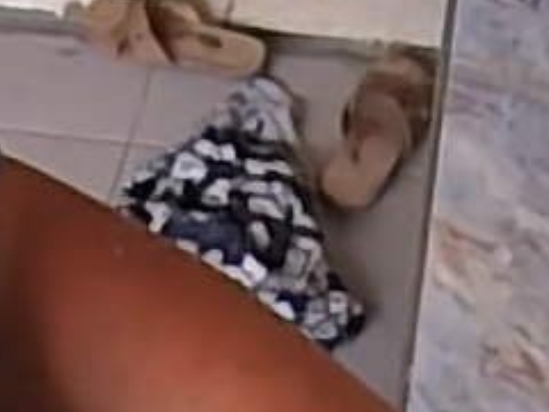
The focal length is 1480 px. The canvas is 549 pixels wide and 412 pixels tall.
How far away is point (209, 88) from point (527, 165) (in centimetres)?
75.7

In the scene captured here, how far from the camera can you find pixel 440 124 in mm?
1133

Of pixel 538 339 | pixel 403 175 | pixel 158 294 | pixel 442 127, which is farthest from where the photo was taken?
pixel 403 175

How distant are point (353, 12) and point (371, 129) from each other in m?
0.229

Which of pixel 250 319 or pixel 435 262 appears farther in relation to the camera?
pixel 435 262

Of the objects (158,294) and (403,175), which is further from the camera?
(403,175)

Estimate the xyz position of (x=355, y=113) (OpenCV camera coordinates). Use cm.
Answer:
(9.5, -10.8, 173.1)

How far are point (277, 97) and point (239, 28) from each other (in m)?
0.129

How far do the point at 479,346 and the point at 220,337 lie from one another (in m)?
0.619

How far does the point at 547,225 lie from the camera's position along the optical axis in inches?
41.10

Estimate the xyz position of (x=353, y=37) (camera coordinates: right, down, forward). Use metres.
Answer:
(0.100, -0.214, 1.877)

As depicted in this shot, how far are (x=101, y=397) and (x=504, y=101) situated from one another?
73.9 cm

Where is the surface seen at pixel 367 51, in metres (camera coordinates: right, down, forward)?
(0.115, -0.192, 1.832)

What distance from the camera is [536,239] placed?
3.413 feet

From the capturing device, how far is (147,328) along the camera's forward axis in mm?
402

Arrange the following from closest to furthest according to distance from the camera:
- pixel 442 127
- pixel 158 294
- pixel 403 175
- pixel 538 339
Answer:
pixel 158 294, pixel 538 339, pixel 442 127, pixel 403 175

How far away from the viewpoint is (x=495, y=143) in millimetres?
1096

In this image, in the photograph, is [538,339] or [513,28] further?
[513,28]

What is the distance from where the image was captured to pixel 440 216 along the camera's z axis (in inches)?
41.73

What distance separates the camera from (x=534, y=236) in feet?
3.417

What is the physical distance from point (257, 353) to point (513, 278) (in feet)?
2.129

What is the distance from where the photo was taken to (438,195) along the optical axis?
3.523ft

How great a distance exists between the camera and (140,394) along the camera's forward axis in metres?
0.397
